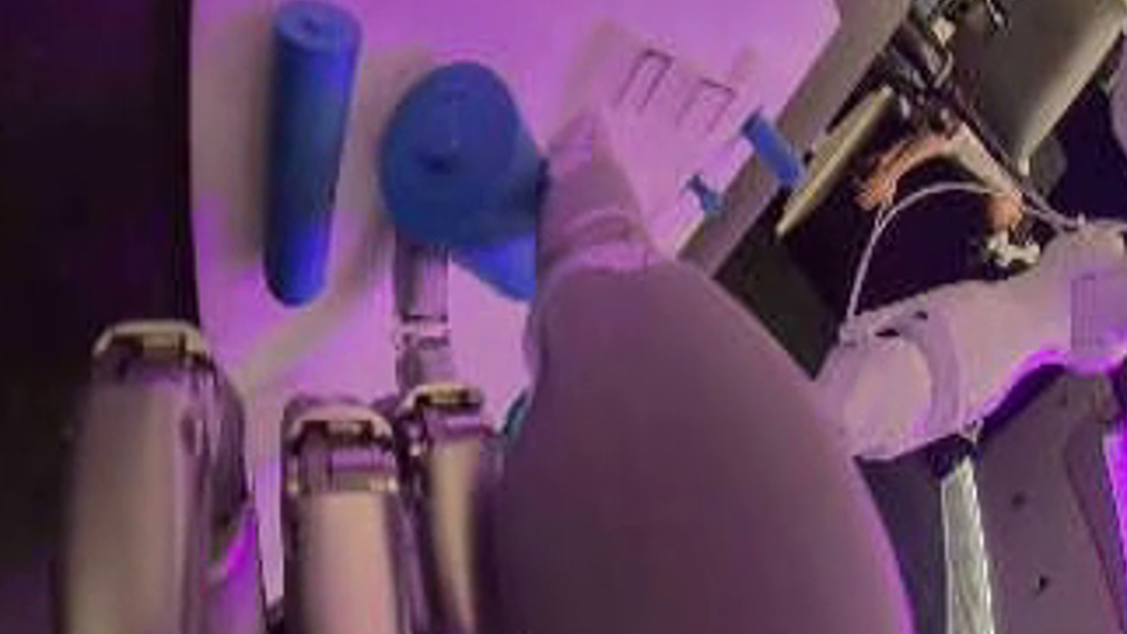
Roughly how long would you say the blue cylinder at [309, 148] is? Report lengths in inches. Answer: About 1.9 in.
